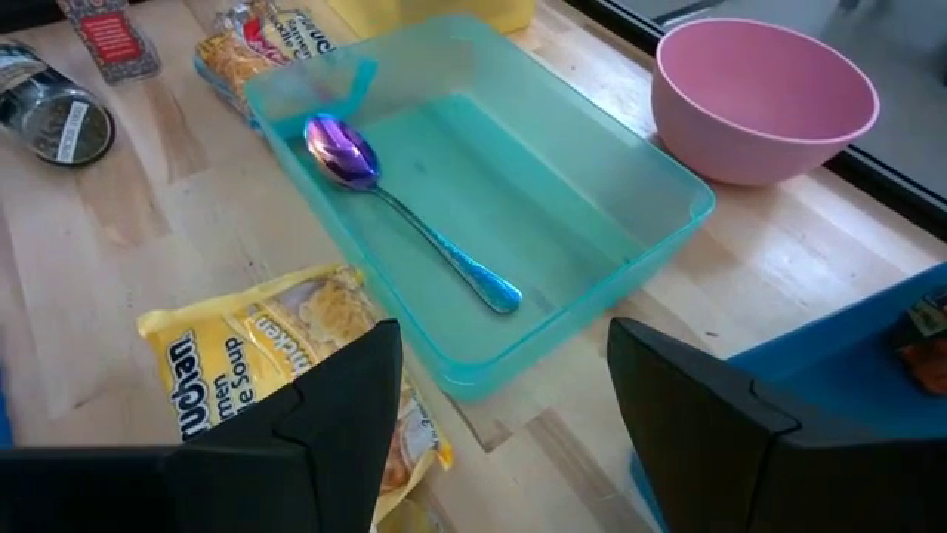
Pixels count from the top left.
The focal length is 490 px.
**Which is nearer the left edge of the frame, the packet at (252,338) or the spice jar at (54,116)?
a: the spice jar b: the packet**
a

**Suppose the wrist-camera picture is spun 180 degrees. Of the spice jar at (54,116) or the packet at (252,338), which ends up closer to the image's bottom?
a: the packet b: the spice jar**
b

**In the camera image, which way should you not move to go from the spice jar at (54,116) toward the packet at (252,338), right or left?
a: right b: left**
b

**If you read the image row by row starting at the bottom edge, which of the spice jar at (54,116) or the packet at (252,338) comes up first?
a: the packet b: the spice jar**
a

